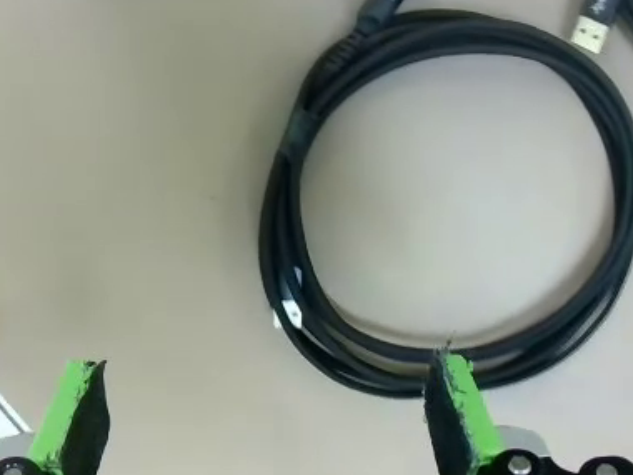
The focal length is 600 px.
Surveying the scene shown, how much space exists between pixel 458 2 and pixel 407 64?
1.43 inches

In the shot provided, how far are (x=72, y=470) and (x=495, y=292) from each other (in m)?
0.20

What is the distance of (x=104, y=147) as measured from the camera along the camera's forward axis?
24.2 centimetres

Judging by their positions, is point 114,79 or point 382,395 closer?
point 114,79

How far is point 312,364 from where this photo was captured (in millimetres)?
258

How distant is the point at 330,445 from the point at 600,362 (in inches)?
5.38

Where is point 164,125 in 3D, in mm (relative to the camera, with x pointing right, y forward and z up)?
(-62, 240, 46)

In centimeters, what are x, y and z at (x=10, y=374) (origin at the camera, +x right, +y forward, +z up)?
(-15.1, 27.1, -7.0)

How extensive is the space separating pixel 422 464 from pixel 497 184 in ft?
0.46

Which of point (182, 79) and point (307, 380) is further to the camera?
point (307, 380)

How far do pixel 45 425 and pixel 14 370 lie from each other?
0.19 metres

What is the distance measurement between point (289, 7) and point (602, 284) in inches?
6.97

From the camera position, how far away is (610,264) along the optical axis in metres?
0.24

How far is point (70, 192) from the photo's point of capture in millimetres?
247

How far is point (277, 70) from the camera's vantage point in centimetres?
23.4

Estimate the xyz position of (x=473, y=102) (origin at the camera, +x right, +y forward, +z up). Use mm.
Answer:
(65, 237, 54)

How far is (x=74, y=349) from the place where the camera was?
266mm

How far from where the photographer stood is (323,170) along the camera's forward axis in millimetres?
244

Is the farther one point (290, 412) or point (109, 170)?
point (290, 412)

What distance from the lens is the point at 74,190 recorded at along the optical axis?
0.809ft

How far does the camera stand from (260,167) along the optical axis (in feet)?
0.80
